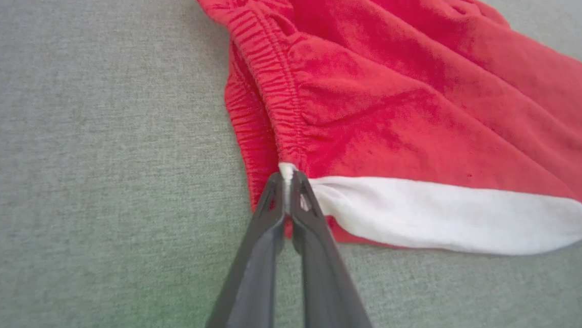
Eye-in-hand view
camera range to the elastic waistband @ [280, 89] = 122 millimeters
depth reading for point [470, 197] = 134 millimeters
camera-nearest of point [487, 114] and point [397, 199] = point [397, 199]
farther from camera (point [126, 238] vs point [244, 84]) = point [244, 84]
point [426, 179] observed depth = 132 millimeters
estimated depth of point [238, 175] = 114 millimeters
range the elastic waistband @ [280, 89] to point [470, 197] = 115 millimeters
